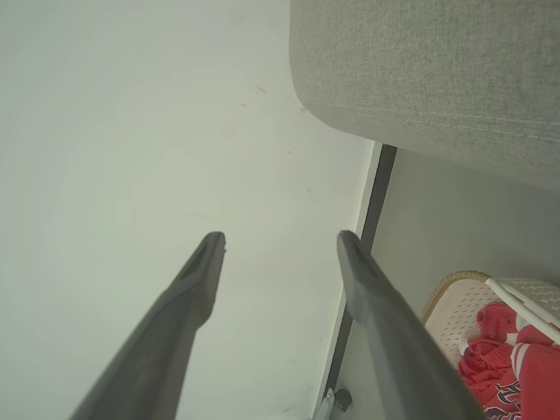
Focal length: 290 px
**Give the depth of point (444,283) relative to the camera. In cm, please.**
36.9 centimetres

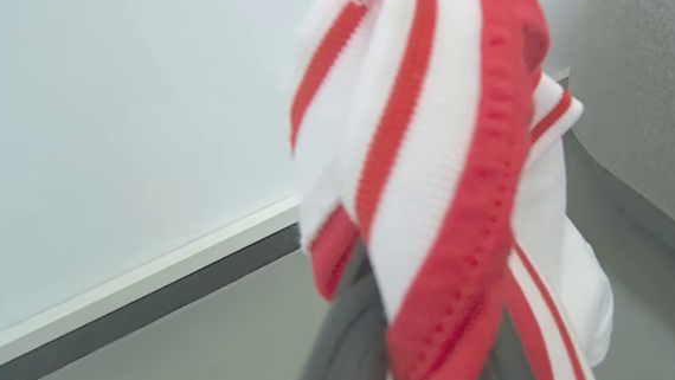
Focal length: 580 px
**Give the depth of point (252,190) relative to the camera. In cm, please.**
53.3 centimetres

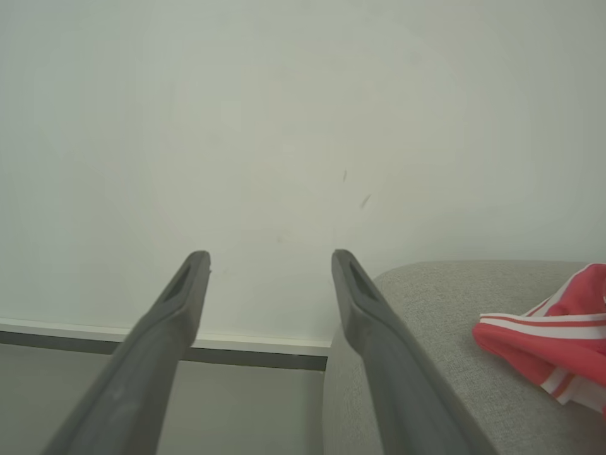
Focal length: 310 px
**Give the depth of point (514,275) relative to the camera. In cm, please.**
28.3 centimetres

